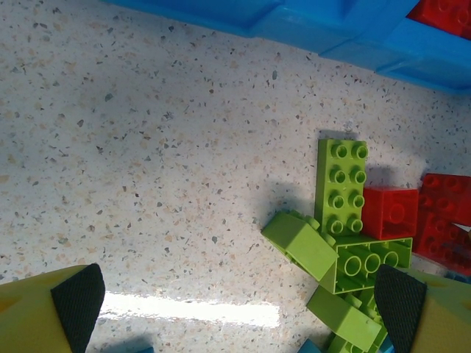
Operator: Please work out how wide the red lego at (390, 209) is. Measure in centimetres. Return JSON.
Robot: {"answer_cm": 4}
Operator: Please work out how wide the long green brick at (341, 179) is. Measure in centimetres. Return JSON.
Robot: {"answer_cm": 3}
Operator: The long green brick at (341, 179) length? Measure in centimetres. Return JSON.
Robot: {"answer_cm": 6}
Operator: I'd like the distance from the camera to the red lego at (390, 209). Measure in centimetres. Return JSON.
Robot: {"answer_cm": 19}
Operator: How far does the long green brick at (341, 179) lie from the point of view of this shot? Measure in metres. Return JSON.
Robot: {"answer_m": 0.18}
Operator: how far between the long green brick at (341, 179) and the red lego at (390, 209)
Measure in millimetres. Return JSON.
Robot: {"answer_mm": 39}
